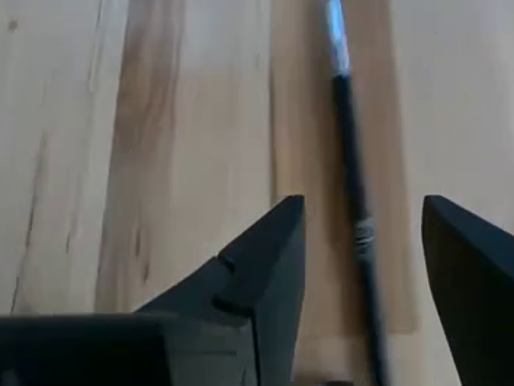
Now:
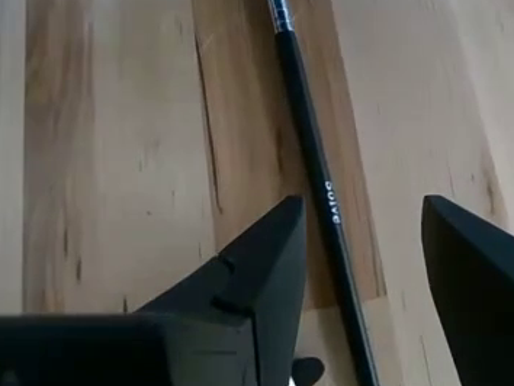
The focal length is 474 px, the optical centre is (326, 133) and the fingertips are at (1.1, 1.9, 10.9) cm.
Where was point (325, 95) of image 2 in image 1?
[379, 144]
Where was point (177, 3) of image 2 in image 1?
[257, 40]
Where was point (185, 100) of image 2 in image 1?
[254, 130]
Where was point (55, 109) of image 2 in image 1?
[141, 124]
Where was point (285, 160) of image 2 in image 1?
[334, 197]
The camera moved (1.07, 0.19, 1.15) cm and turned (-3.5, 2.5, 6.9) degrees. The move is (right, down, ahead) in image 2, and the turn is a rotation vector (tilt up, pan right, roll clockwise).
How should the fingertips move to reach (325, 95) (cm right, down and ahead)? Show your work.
In image 1: (379, 144)
Lens distortion: small
Without the rotation = (379, 144) rotated by (3.5, -2.5, -6.9) degrees = (357, 110)
Parallax in x = 357 - 325 = 32 px
Pixels from centre = 357 - 326 = 31 px
Depth = (focal length × move right - pixels from centre × move ahead) / parallax = (474 × 1.07 - 31 × 1.15) / 32 = (507.18 - 35.65) / 32 = 471.53 / 32 = 14.7 cm
Right of the camera = (x - centre x) × depth / focal length = (325 - 326) × 14.7 / 474 = 0.0 cm
Down from the camera = (y - centre y) × depth / focal length = (95 - 133) × 14.7 / 474 = -1.2 cm
From the fingertips = (right, down, depth) - fingertips = (0.0, -1.2, 14.7) - (1.1, 1.9, 10.9) = (-1.1, -3.1, 3.8) cm
Would closing now pinch that exact spot? no
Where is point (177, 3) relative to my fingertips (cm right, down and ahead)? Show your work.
In image 1: (257, 40)
Lens distortion: small
Without the rotation = (257, 40) rotated by (3.5, -2.5, -6.9) degrees = (222, 19)
Parallax in x = 222 - 177 = 45 px
Pixels from centre = 222 - 326 = -104 px
Depth = (focal length × move right - pixels from centre × move ahead) / parallax = (474 × 1.07 - (-104) × 1.15) / 45 = (507.18 - (-119.6)) / 45 = 626.78 / 45 = 13.9 cm
Right of the camera = (x - centre x) × depth / focal length = (177 - 326) × 13.9 / 474 = -4.4 cm
Down from the camera = (y - centre y) × depth / focal length = (3 - 133) × 13.9 / 474 = -3.8 cm
From the fingertips = (right, down, depth) - fingertips = (-4.4, -3.8, 13.9) - (1.1, 1.9, 10.9) = (-5.5, -5.7, 3.0) cm
Would closing now pinch that exact spot? no
